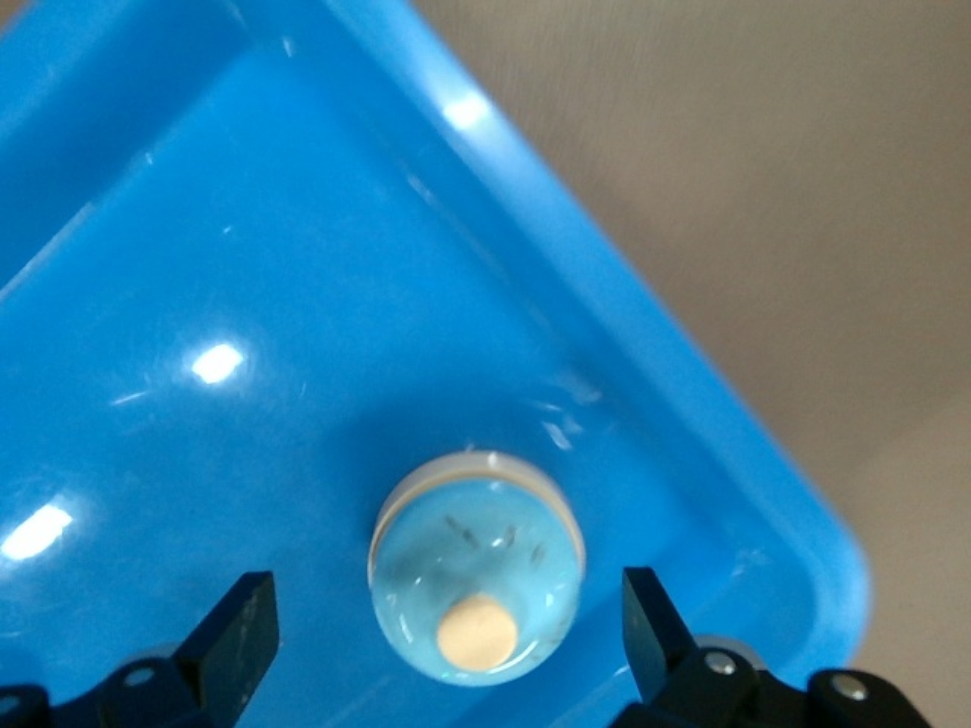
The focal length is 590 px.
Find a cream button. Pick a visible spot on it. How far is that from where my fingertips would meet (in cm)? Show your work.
Where the fingertips would meet: at (450, 580), depth ~ 16.4 cm
Cream button: at (478, 634), depth ~ 15.2 cm
Forward = object depth - fingertip depth = 15.2 - 16.4 = -1.2 cm
Right of the fingertips ~ 0.8 cm
Down from the fingertips ~ 1.0 cm
Total distance = sqrt(forward**2 + right**2 + down**2) = sqrt((-1.2)**2 + 0.8**2 + 1.0**2) = 1.8 cm
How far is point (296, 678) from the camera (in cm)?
19.9
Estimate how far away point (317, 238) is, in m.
0.170
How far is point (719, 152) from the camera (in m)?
0.171
